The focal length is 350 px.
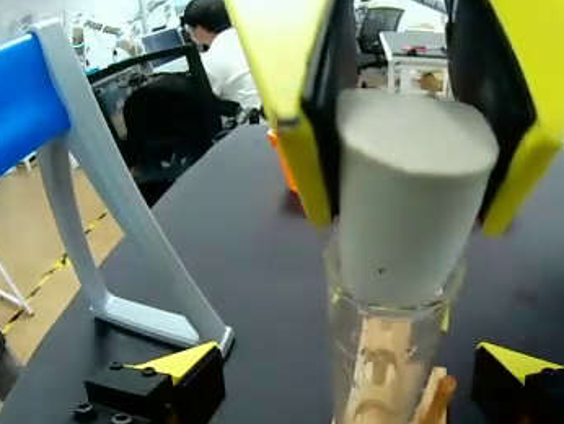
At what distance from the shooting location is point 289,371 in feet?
0.83

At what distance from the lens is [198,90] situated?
1.04 m

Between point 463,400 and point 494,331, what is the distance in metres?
0.07

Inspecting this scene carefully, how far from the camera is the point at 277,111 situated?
6.3cm

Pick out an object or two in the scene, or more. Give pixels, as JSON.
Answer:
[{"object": "clear test tube", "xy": [370, 385]}, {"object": "grey stopper", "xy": [411, 224]}]

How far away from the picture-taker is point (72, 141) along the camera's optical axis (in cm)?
18.6

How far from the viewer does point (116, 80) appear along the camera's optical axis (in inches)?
35.50

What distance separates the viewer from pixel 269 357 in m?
0.27

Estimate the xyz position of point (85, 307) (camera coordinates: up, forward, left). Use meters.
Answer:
(-0.103, 0.336, 0.227)

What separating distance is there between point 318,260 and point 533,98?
0.31 meters

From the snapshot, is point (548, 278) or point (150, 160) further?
point (150, 160)

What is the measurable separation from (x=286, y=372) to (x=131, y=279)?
0.21m

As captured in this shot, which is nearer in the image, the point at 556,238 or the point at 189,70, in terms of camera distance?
the point at 556,238

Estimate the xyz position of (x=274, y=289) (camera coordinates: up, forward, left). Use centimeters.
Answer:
(-7.4, 32.8, 0.8)

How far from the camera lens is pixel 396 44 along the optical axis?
1.73 metres

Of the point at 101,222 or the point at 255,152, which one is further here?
the point at 101,222

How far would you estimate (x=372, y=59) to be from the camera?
8.678 ft

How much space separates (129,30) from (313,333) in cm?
277.8
